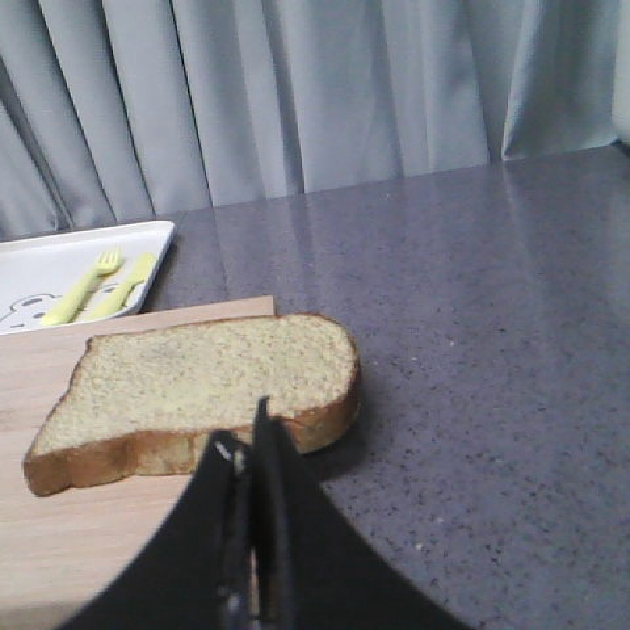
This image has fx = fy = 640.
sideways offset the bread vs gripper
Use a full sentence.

The sideways correction needed to align the end effector with the bread is 4.5 centimetres left.

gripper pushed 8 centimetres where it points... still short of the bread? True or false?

true

